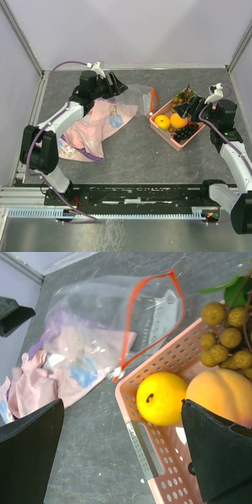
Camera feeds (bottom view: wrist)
Query: Determine which is closer to the fingertips between the fake food at column 222, row 397 and the zip-top bag at column 162, row 310.
Result: fake food
Query: The basket at column 158, row 462 sideways from the fingers: how far (mm)?
Result: right by 50
Query: How far in front of the tool tip does the basket at column 158, row 462 sit along the gripper's pointing direction, ignoring sideways offset (mm)? Number only.
Result: 9
